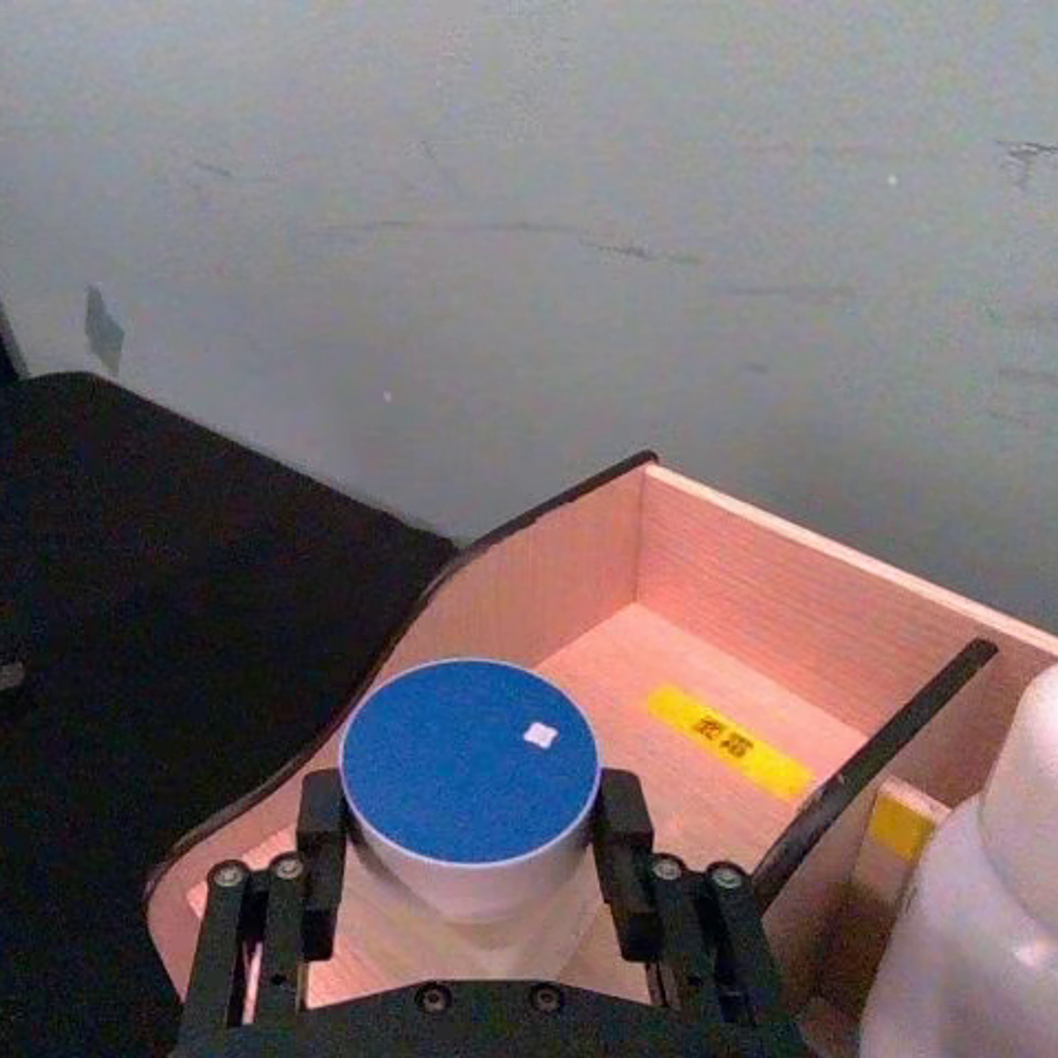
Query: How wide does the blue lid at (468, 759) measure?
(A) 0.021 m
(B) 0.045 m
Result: (B) 0.045 m
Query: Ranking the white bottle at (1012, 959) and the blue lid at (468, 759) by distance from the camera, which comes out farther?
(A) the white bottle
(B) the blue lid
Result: (B) the blue lid
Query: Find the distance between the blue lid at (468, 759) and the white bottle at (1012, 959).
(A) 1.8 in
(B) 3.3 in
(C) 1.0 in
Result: (B) 3.3 in
